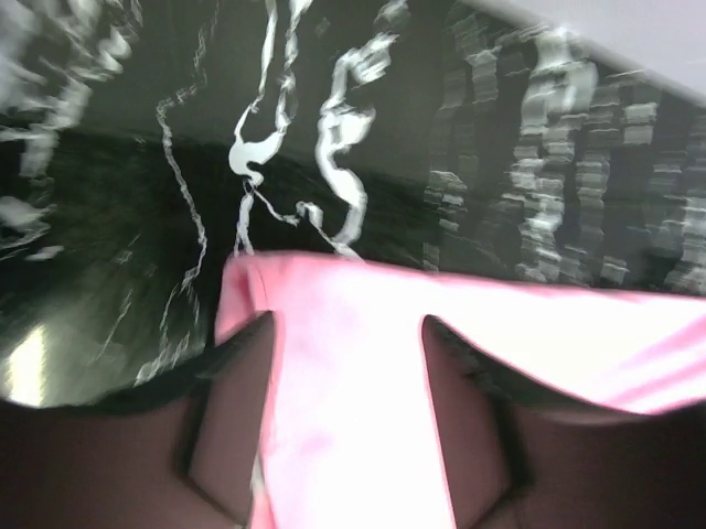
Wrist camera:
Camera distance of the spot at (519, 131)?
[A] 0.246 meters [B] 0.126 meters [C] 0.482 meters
A
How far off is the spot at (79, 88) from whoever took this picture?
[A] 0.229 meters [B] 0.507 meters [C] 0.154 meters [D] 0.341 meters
C
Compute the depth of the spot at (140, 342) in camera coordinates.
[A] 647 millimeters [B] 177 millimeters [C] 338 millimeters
B
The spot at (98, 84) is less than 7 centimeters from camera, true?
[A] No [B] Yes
A
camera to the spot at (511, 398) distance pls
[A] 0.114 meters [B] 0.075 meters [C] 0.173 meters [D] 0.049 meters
B
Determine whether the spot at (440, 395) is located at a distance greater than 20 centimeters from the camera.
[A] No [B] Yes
A
